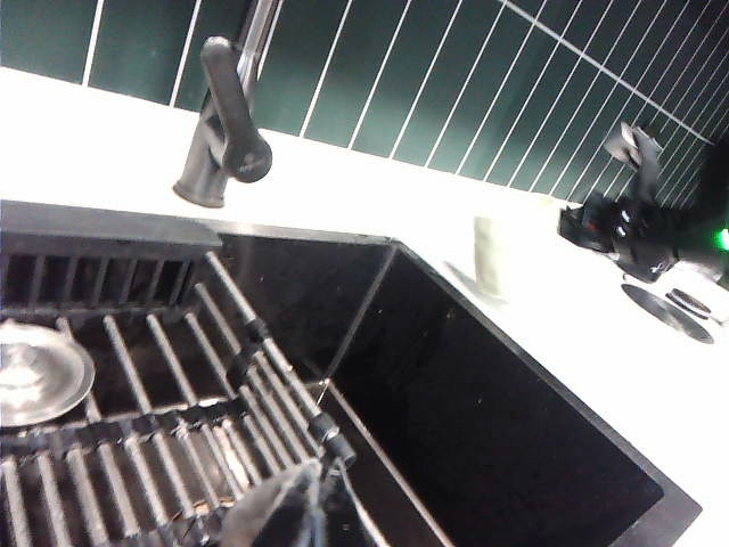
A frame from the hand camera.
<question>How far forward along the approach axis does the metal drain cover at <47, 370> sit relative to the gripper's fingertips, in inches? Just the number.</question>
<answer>7.3</answer>
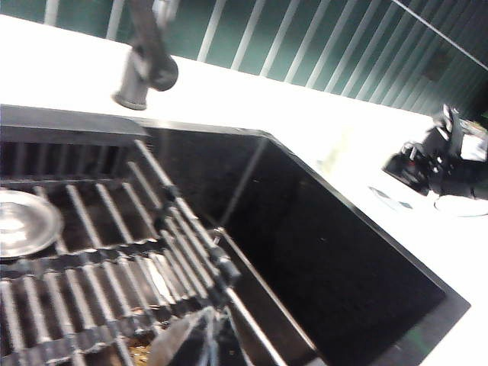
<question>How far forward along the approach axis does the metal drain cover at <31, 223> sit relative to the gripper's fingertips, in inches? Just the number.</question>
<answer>7.5</answer>
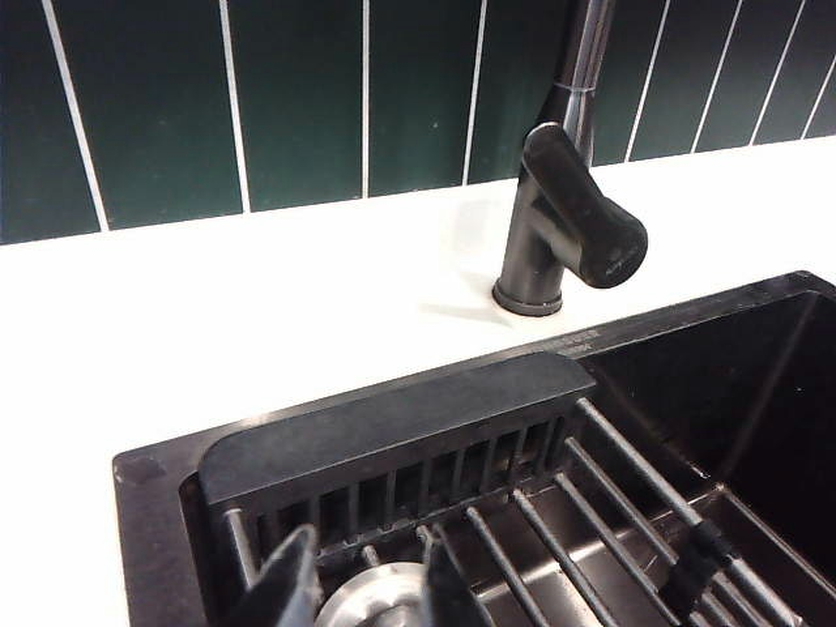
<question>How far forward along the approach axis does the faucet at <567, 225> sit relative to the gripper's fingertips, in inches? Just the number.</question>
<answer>9.0</answer>
